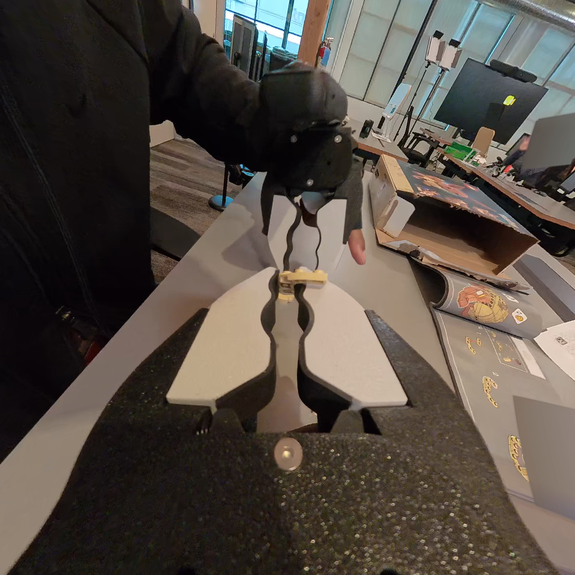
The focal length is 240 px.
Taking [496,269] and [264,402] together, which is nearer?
[264,402]

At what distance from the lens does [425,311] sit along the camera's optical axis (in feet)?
1.023

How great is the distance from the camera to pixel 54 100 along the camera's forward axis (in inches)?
6.06

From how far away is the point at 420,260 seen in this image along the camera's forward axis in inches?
15.42

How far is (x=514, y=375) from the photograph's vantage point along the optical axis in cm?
26.3

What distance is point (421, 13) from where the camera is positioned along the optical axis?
4420mm

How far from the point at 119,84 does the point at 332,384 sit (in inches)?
10.69

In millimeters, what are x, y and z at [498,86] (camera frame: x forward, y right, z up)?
(3996, 3495, 3331)

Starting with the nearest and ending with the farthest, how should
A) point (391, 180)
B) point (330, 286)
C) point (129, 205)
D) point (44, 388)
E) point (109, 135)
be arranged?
point (330, 286) → point (44, 388) → point (109, 135) → point (129, 205) → point (391, 180)

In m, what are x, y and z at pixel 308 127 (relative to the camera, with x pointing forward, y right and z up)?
(0.216, 0.019, 0.143)

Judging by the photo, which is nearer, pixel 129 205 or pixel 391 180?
pixel 129 205

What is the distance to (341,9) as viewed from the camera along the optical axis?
450.7 cm

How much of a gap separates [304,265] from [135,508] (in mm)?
285

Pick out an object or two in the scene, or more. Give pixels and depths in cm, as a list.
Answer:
- open cardboard box (451, 217): 61.7 cm
- booklet (497, 342): 29.4 cm
- small tan brick assembly (303, 277): 11.2 cm

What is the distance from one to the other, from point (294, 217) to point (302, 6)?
21.361ft

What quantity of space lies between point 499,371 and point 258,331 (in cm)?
30.8

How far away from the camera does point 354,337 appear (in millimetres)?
83

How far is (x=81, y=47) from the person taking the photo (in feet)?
0.533
